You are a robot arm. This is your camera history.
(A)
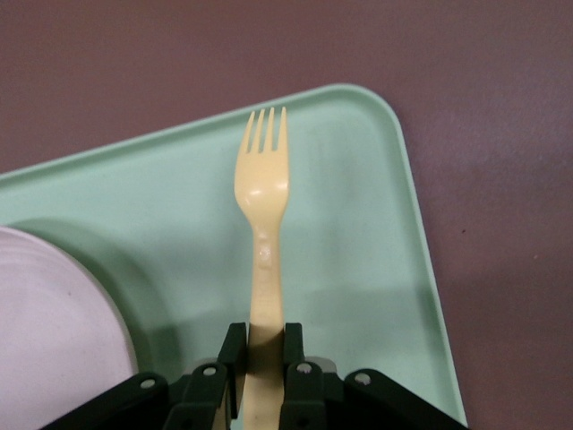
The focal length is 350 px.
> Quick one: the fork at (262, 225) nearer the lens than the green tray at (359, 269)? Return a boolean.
True
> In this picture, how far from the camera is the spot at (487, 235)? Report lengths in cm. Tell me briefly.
Its depth is about 19.7 cm.
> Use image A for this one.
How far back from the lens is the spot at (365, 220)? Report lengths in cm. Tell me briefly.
It's 20.2 cm away.
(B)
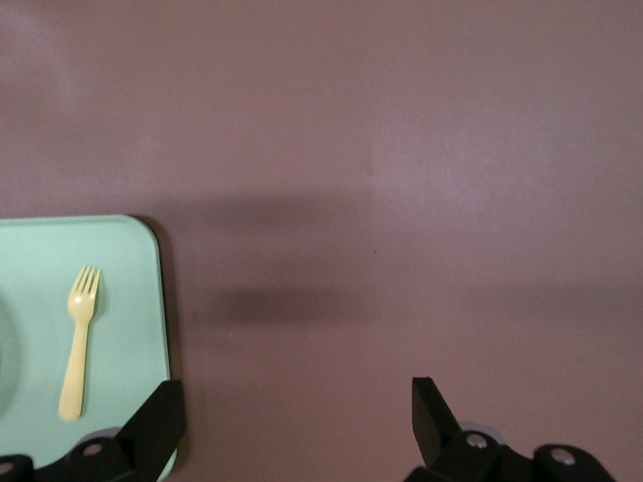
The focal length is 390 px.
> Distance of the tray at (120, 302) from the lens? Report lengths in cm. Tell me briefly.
It's 37.0 cm away.
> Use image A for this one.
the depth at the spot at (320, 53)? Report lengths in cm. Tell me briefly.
20.7 cm.
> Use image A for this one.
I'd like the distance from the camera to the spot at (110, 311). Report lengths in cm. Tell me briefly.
About 21.2 cm.
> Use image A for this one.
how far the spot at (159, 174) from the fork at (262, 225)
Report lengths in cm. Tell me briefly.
The distance is about 9.5 cm.
